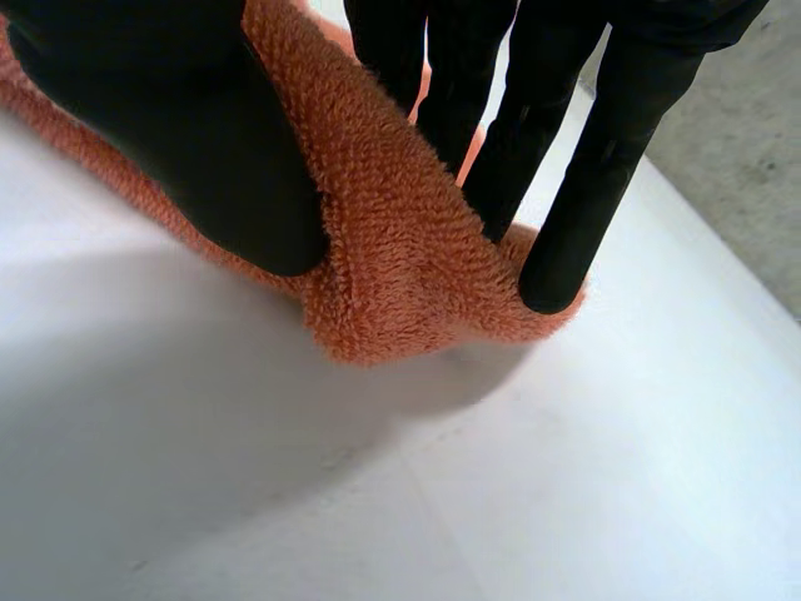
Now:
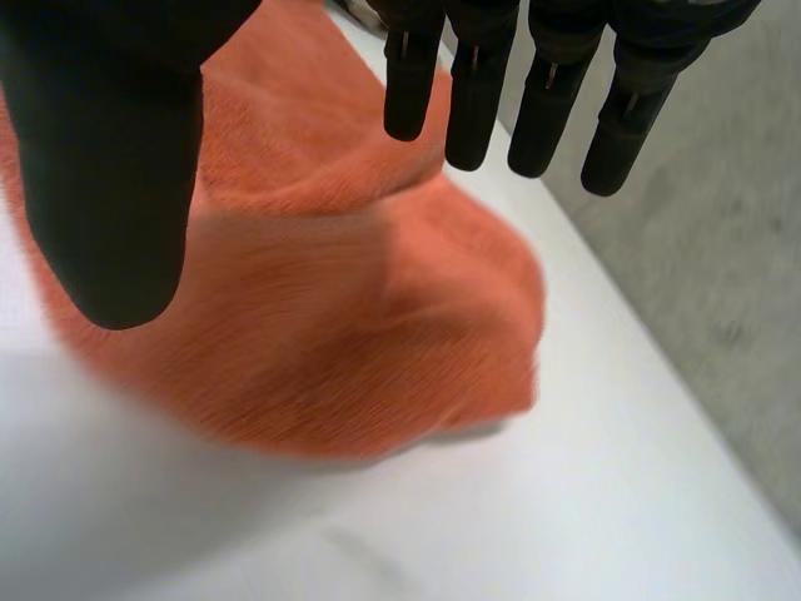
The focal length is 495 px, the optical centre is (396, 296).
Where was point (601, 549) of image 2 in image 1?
[659, 353]
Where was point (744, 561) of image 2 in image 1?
[794, 375]
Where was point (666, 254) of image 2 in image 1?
[685, 97]
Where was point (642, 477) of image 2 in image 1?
[688, 300]
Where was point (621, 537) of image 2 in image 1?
[676, 346]
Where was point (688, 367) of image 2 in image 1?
[719, 211]
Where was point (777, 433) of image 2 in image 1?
out of view
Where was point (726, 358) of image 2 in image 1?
[758, 194]
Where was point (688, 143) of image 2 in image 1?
out of view
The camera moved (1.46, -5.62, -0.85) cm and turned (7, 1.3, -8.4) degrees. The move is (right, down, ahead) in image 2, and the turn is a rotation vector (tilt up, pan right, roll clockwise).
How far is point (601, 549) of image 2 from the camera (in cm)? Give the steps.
Match in image 1: (659, 353)
Lens distortion: small
Corrected for the turn = (659, 353) rotated by (-7, -1.3, 8.4) degrees = (636, 452)
Shift in y = 452 - 549 = -97 px
Pixels from centre = 452 - 296 = 156 px
Depth = (focal length * move down - pixels from centre * move ahead) / shift = (495 * (-5.62) - 156 * (-0.85)) / (-97) = (-2781.9 - (-132.6)) / (-97) = -2649.3 / (-97) = 27.3 cm
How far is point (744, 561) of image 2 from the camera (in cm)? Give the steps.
Match in image 1: (794, 375)
Lens distortion: small
Corrected for the turn = (794, 375) rotated by (-7, -1.3, 8.4) degrees = (769, 495)
Shift in y = 495 - 561 = -66 px
Pixels from centre = 495 - 296 = 199 px
Depth = (focal length * move down - pixels from centre * move ahead) / shift = (495 * (-5.62) - 199 * (-0.85)) / (-66) = (-2781.9 - (-169.15)) / (-66) = -2612.75 / (-66) = 39.6 cm
